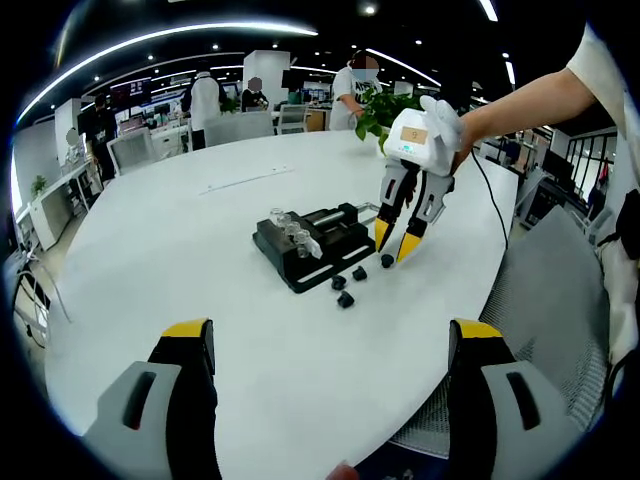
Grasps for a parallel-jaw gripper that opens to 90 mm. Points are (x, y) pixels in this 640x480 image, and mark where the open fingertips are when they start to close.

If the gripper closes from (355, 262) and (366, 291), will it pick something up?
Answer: Yes

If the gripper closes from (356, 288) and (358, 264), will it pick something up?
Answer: Yes

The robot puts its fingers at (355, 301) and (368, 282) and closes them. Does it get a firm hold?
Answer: No

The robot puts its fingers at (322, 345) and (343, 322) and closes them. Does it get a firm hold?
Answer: No

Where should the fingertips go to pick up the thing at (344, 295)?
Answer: [[335, 313], [353, 294]]

